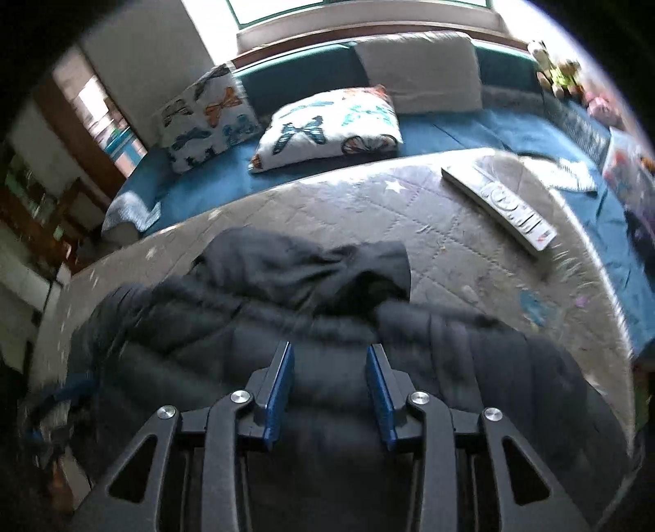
Point (161, 164): more than 2.2 metres from the lens or not? -> No.
Quick one: depth of the jacket seen at (287, 295)? -> 0.169 metres.
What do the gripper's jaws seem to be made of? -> They seem to be made of hard plastic, held together with metal screws.
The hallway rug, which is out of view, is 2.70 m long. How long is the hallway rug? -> 2.70 m
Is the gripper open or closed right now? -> The gripper is open, with a gap between its two jaws.
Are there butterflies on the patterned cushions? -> Yes, the patterned cushions have butterflies on them.
